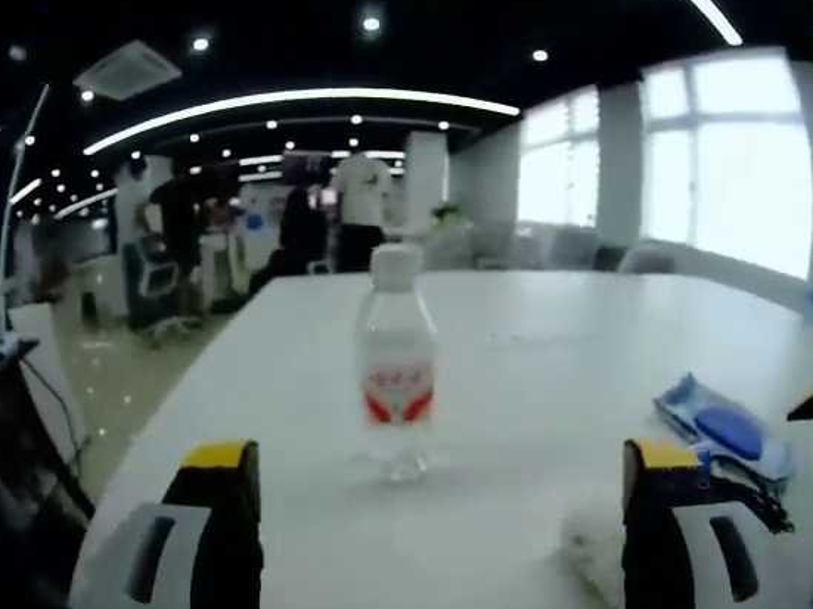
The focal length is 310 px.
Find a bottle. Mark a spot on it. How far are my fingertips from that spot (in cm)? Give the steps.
Where the fingertips would meet: pixel (433, 433), depth ≈ 12.4 cm
Bottle: pixel (394, 326), depth ≈ 18.8 cm
Forward = object depth − fingertip depth = 18.8 − 12.4 = 6.4 cm
Right of the fingertips ≈ -2.4 cm
Down from the fingertips ≈ -4.2 cm
Straight-line distance = √(forward² + right² + down²) = √(6.4² + (-2.4)² + (-4.2)²) = 8.0 cm
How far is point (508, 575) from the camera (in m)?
0.138
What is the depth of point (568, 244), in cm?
263.5
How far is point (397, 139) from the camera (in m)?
5.235
